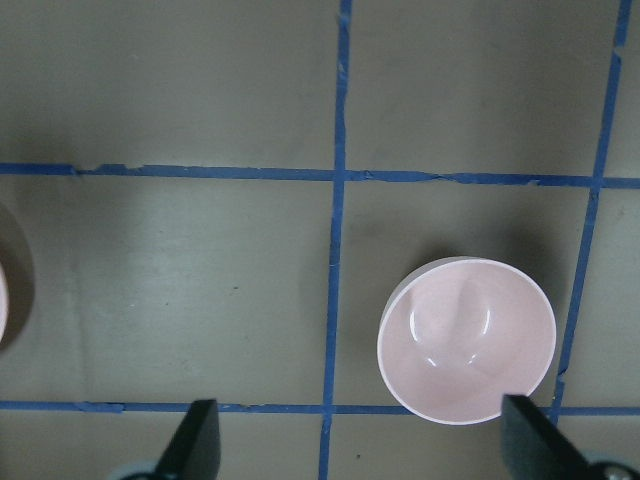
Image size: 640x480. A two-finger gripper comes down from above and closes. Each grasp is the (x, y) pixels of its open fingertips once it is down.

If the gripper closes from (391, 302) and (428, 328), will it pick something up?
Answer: No

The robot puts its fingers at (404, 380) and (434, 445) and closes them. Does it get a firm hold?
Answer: No

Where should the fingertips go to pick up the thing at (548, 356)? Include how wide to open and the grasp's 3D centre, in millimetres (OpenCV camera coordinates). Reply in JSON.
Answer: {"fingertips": [[476, 305], [491, 239]], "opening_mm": 62, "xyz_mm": [140, 32, 409]}

